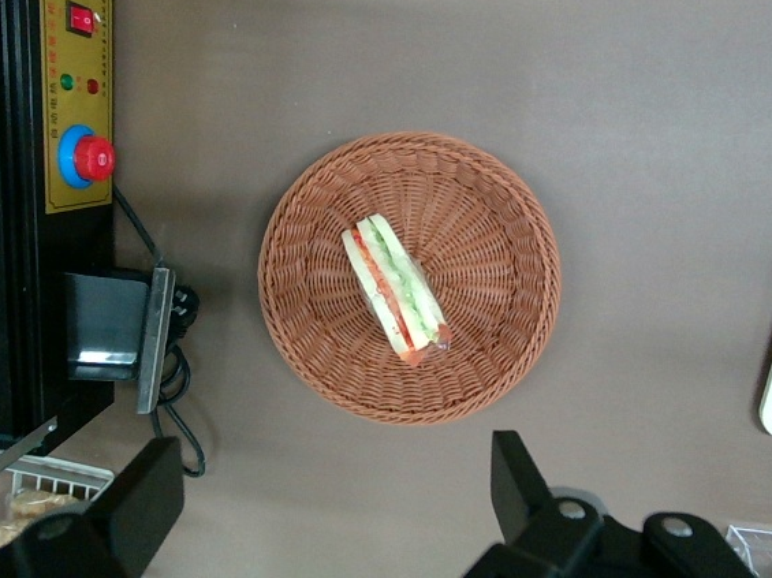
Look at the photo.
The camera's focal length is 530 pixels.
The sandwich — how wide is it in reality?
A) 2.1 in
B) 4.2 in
A)
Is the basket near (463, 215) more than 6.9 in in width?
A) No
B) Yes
B)
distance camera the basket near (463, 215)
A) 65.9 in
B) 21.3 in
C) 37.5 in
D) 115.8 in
B)
